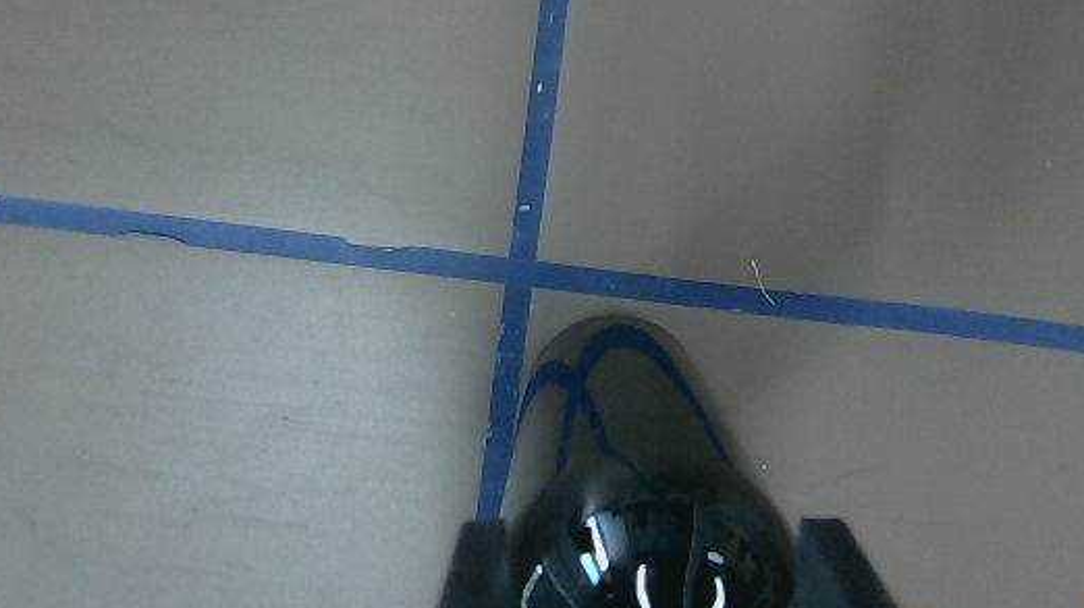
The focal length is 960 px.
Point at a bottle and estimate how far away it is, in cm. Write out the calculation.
Pixel: (651, 557)
Edge pixels: (516, 520), (781, 520)
Size in pixels = 781 - 516 = 265 px
Physical size: about 5.6 cm
Distance from the camera = focal length * physical size / size in pixels = 960 * 5.6 / 265 = 20.3 cm
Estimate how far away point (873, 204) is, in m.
0.350
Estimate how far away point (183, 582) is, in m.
0.362
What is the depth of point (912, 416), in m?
0.359
